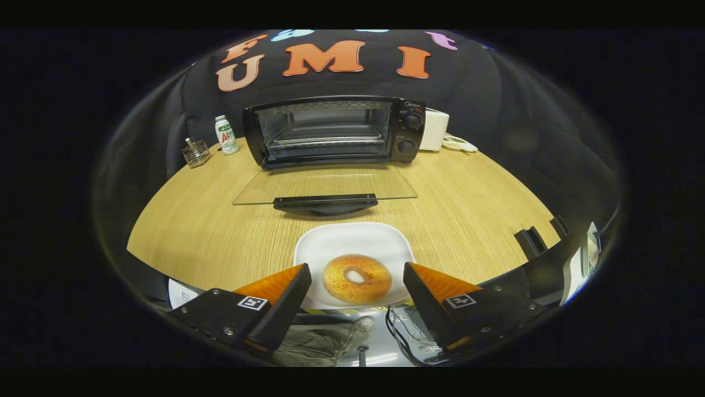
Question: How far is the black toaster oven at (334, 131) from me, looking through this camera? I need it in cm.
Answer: 42 centimetres

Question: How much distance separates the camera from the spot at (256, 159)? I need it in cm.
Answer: 35 centimetres

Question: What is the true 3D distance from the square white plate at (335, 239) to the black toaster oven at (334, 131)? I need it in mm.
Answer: 328 millimetres

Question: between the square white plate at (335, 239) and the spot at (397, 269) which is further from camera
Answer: the square white plate at (335, 239)

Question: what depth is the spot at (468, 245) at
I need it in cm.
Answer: 22 centimetres

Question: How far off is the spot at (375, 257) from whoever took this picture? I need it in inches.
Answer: 8 inches

